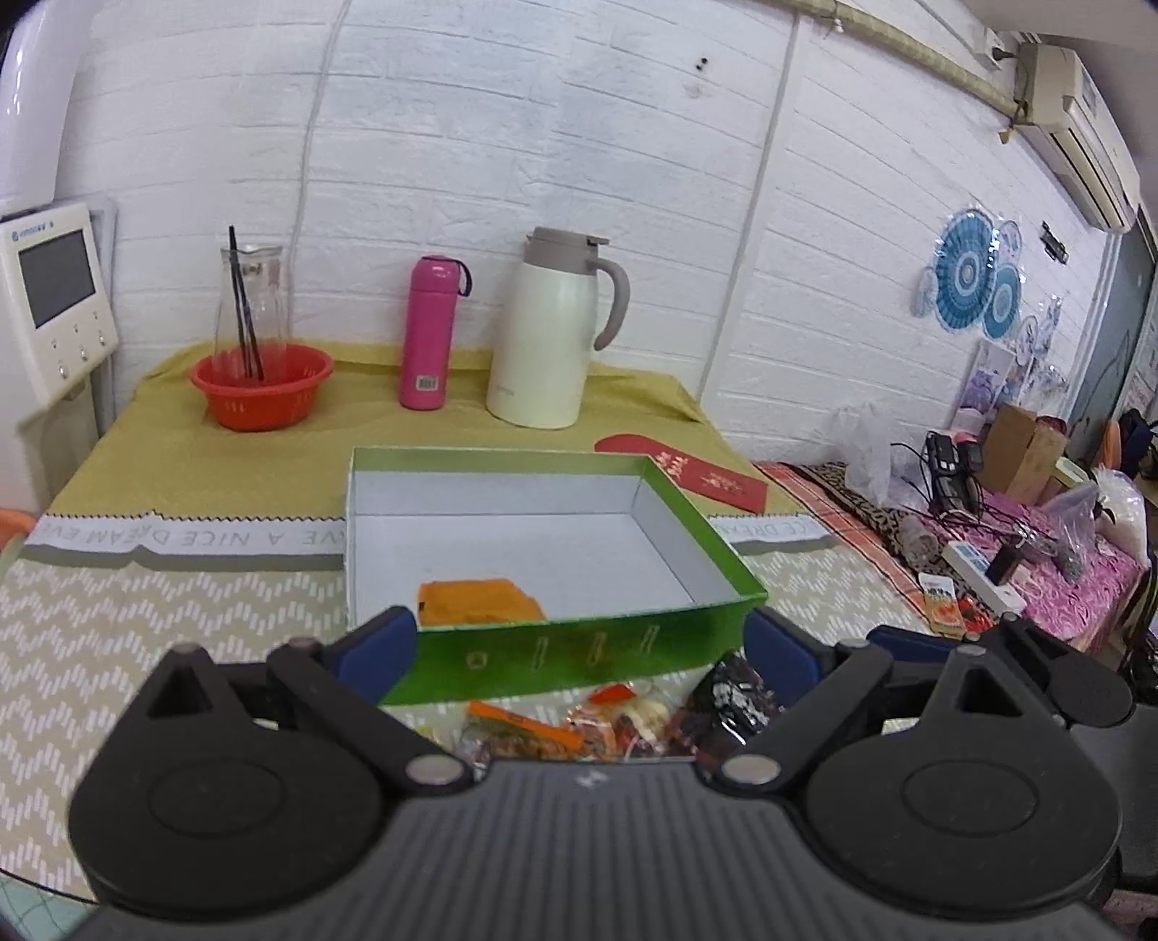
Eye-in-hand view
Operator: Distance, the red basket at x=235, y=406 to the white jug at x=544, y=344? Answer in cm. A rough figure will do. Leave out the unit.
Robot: 38
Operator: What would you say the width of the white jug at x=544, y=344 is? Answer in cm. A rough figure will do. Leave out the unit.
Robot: 14
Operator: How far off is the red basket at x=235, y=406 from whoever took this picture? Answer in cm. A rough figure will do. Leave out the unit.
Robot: 49
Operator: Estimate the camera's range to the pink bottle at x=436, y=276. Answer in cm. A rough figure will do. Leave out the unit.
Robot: 61
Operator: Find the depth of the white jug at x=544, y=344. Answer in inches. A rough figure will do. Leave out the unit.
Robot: 26
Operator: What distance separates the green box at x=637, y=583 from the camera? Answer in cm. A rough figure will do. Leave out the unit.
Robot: 46
